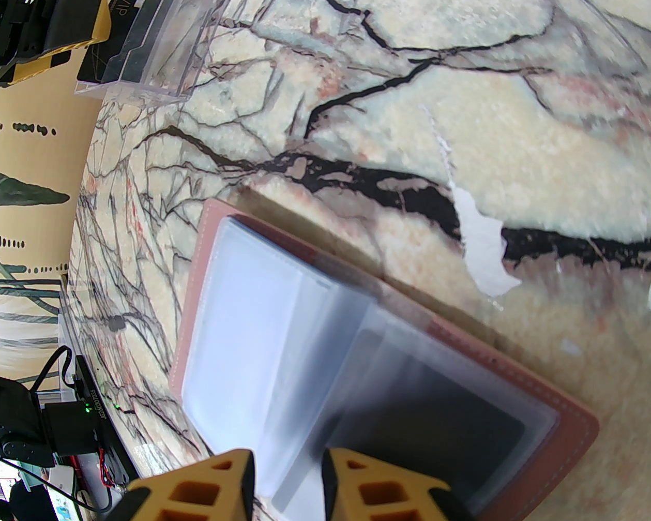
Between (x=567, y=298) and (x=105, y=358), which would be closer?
(x=567, y=298)

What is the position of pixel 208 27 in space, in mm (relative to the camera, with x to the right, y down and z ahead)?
(-74, -156, 181)

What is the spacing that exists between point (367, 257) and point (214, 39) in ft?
0.570

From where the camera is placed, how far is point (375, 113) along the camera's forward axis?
0.345ft

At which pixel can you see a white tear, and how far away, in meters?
(480,254), 0.084 meters

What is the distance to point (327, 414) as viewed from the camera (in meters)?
0.095

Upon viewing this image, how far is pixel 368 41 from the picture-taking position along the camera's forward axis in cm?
10.6

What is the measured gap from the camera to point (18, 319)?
422mm

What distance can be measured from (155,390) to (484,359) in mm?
200

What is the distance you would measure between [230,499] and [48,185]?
560 millimetres

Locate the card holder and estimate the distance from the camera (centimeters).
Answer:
(516,372), 7.1 centimeters

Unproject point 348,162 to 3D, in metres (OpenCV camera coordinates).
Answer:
(0.008, -0.032, 0.111)

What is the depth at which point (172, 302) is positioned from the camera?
0.180 meters

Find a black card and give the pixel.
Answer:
[133, 47]

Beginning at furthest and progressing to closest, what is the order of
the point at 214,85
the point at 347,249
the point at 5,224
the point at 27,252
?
the point at 27,252, the point at 5,224, the point at 214,85, the point at 347,249

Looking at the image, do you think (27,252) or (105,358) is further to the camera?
(27,252)

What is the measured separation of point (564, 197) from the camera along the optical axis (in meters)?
0.069

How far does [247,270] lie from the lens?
0.119 m

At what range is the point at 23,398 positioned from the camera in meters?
0.215

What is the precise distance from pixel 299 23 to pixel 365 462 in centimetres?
16.7
